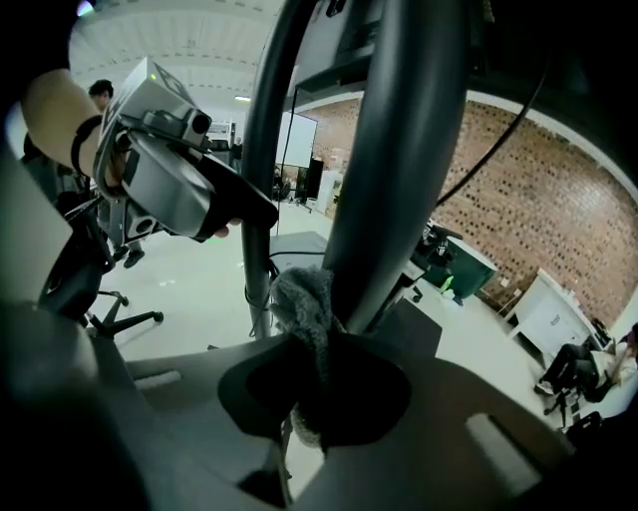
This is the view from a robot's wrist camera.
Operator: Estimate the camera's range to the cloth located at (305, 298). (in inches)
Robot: ~3.8 inches.
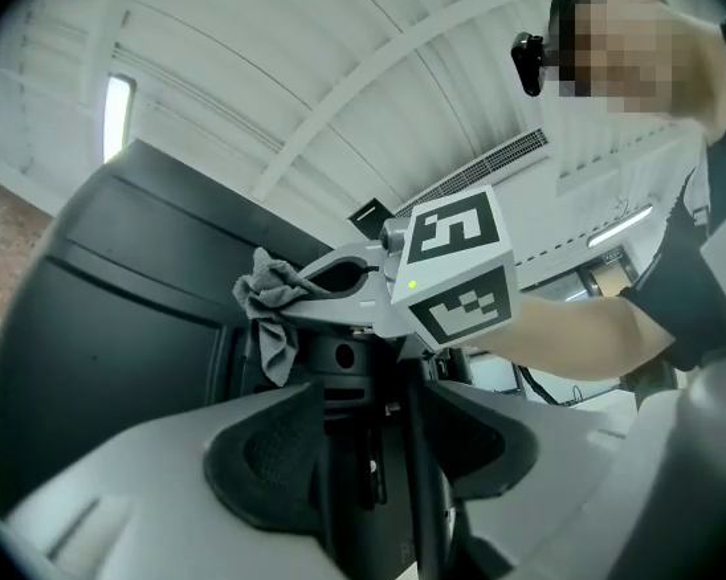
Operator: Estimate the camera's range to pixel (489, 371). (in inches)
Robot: ~123.2 inches.
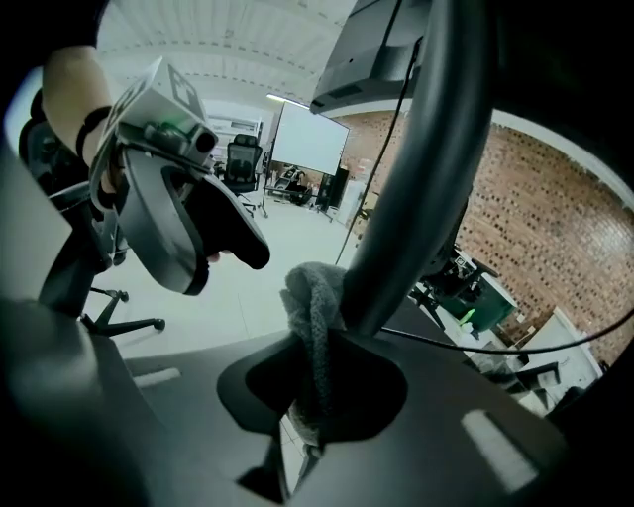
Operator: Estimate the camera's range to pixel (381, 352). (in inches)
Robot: ~2.5 inches.
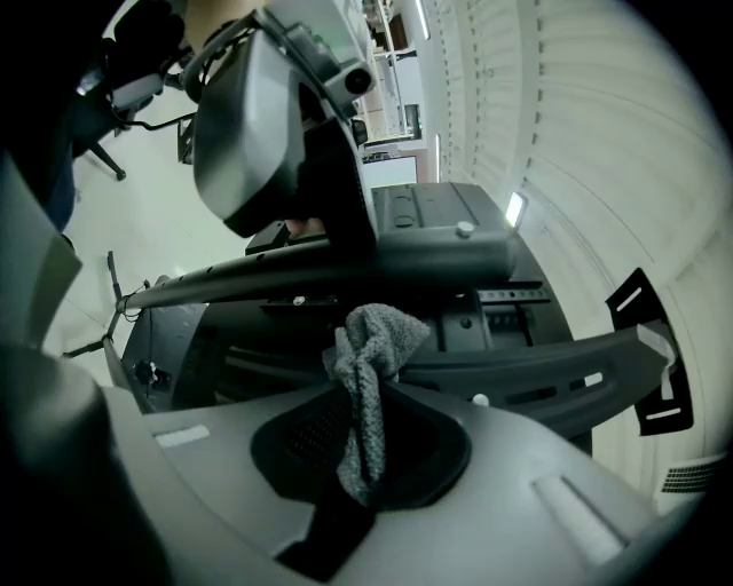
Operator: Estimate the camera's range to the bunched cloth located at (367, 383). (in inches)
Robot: ~3.4 inches.
